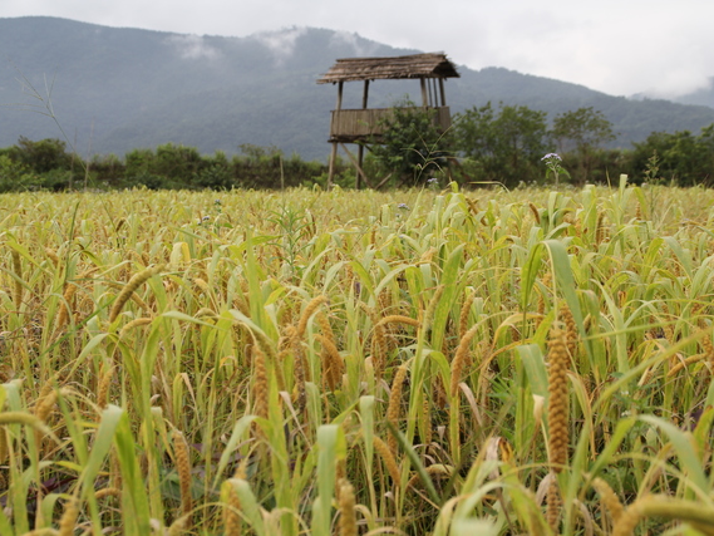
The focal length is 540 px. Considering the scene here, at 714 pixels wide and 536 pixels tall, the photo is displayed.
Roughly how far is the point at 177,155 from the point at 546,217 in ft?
74.0

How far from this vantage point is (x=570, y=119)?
28.3 meters

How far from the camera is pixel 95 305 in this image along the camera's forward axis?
1491 mm

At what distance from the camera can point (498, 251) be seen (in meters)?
2.22

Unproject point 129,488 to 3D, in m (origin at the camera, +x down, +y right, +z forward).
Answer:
(0.31, -0.31, 0.74)

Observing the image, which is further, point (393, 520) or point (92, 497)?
point (393, 520)

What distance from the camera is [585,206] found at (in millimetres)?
2658

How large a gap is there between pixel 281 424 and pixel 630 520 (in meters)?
0.48

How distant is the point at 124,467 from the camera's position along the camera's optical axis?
73cm

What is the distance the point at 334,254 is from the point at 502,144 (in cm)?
2467

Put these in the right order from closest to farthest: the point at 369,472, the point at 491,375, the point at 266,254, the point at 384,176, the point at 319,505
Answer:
the point at 319,505 → the point at 369,472 → the point at 491,375 → the point at 266,254 → the point at 384,176

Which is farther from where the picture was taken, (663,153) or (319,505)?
(663,153)

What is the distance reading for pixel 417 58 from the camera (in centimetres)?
1847

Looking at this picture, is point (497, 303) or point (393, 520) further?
point (497, 303)

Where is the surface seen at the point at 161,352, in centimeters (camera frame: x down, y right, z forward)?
(24, -56, 151)

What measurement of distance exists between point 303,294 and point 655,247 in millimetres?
1235

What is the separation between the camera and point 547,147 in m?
27.0

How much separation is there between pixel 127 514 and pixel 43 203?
14.3 feet

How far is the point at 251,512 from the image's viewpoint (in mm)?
670

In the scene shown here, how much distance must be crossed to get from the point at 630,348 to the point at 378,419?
857 millimetres

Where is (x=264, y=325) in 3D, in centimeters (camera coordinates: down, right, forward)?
(12, -19, 108)

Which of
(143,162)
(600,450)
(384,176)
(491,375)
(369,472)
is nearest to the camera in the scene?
(369,472)

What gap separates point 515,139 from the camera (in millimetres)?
26799
